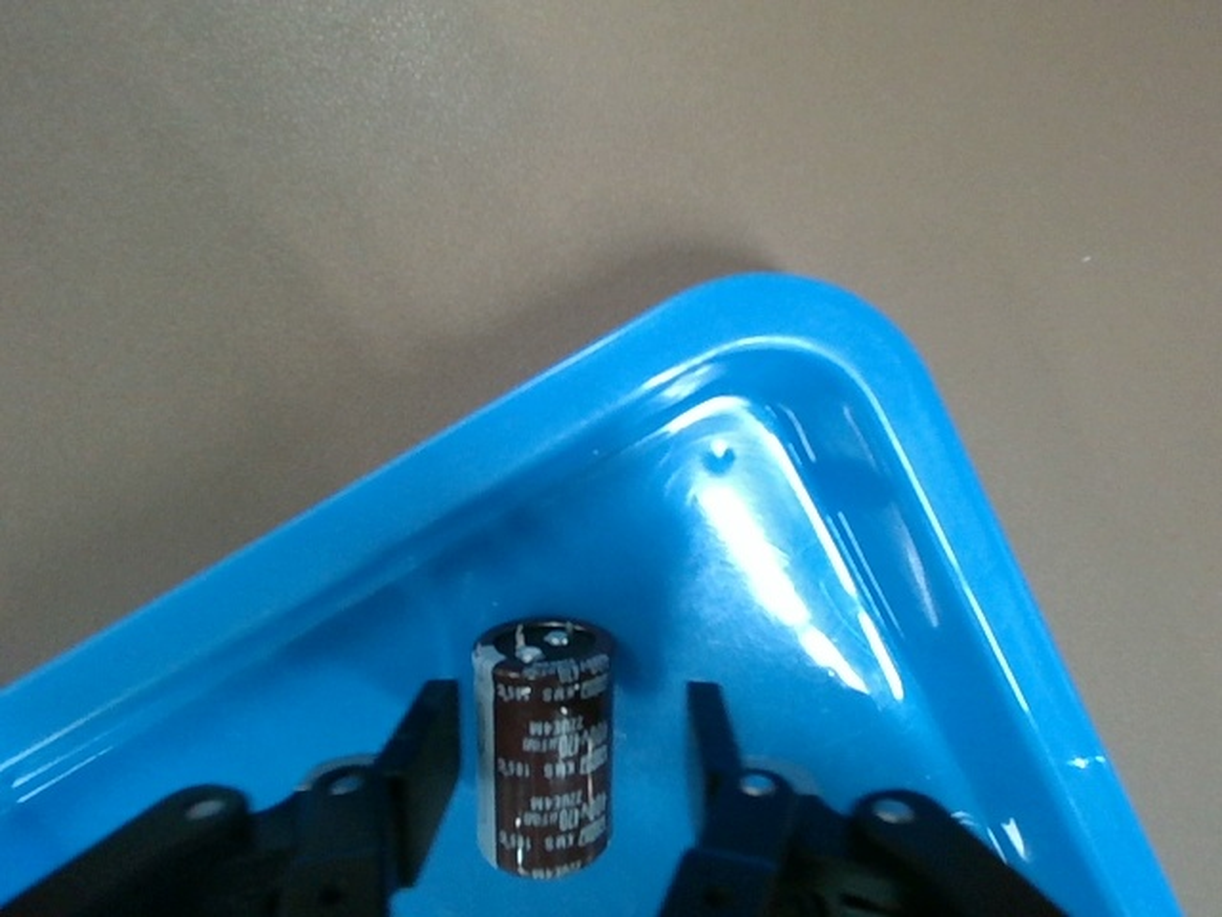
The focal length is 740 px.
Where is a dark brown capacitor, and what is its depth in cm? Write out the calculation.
Position in the image: (545, 755)
Opposite edges: (540, 619), (551, 876)
Size in pixels = sqrt((551 - 540)^2 + (876 - 619)^2) = 257 px
True size ≈ 5.1 cm
Depth = focal length * true size / size in pixels = 740 * 5.1 / 257 = 14.7 cm
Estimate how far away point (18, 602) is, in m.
0.161
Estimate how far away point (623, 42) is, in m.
0.153
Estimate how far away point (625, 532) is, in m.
0.167
